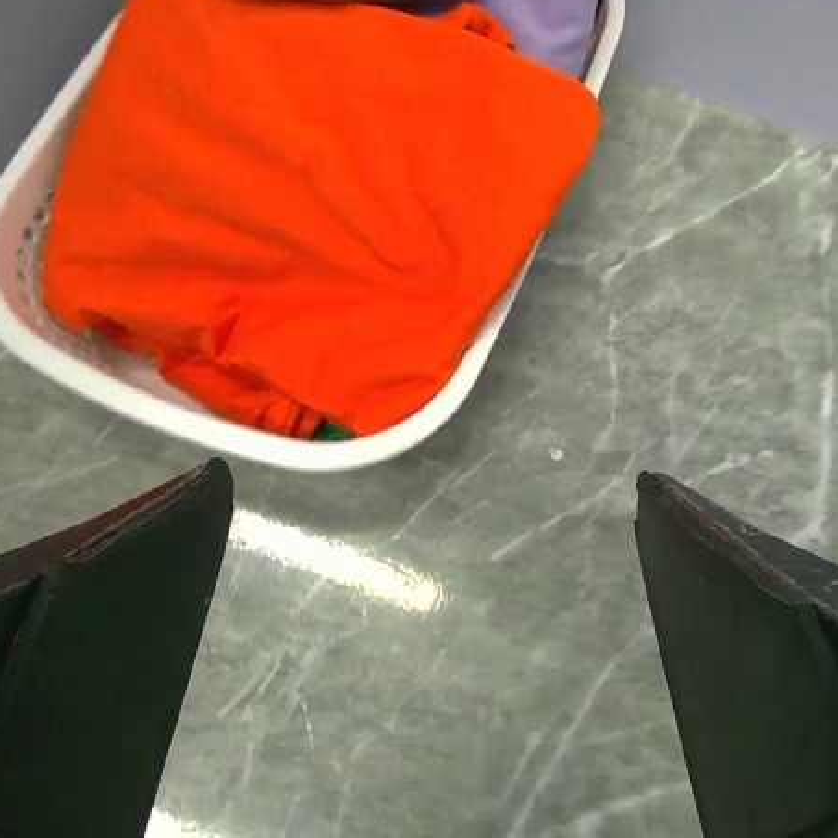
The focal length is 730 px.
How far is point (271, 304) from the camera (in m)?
0.353
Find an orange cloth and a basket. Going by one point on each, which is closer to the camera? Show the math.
Orange cloth: pixel (308, 189), depth ≈ 32.9 cm
Basket: pixel (152, 402), depth ≈ 29.7 cm
Compare the depths: 29.7 < 32.9
Answer: basket
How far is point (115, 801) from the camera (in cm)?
10.2
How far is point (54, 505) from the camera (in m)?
0.367
